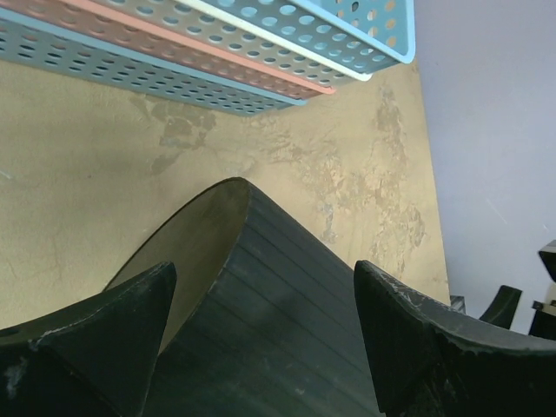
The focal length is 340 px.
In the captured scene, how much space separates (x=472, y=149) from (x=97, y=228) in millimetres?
675

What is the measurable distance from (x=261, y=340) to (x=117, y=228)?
7.23 inches

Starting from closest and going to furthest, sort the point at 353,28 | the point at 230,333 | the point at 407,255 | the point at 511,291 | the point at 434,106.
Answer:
the point at 230,333 → the point at 353,28 → the point at 511,291 → the point at 407,255 → the point at 434,106

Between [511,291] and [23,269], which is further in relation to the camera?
[511,291]

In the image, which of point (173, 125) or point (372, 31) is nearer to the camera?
point (372, 31)

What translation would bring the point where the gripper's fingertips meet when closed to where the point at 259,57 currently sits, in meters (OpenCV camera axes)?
(-0.008, -0.133, 0.089)

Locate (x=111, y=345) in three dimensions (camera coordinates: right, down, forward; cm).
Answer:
(-4.6, 3.6, 9.0)

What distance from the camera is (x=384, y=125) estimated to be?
0.578 metres

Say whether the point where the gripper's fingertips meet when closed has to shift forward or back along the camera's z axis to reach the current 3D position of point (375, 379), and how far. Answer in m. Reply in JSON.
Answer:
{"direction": "back", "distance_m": 0.033}

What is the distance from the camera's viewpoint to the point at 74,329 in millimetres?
75

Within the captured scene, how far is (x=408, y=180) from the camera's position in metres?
0.625

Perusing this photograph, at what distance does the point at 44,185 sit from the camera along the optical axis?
0.834 feet

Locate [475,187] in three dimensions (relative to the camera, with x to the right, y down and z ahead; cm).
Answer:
(39.1, -4.9, 67.9)

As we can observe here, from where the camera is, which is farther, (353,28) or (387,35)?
(387,35)

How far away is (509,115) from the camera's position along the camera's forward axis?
61.3cm

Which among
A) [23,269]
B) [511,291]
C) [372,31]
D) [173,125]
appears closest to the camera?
[23,269]

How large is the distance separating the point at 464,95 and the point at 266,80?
547mm

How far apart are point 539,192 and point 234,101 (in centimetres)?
59.0

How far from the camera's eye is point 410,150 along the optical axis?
0.635m

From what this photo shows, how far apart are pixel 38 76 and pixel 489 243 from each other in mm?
763

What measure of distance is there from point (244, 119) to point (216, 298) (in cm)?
26.9

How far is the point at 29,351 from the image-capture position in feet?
0.200

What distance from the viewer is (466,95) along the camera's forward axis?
2.152ft

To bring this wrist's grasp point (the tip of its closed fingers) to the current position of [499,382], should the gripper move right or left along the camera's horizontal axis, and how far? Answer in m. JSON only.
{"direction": "right", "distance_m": 0.042}

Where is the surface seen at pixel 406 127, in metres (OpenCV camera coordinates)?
(0.230, -0.157, 0.626)

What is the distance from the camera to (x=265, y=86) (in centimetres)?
28.8

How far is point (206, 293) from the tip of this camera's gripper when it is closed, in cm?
2.9
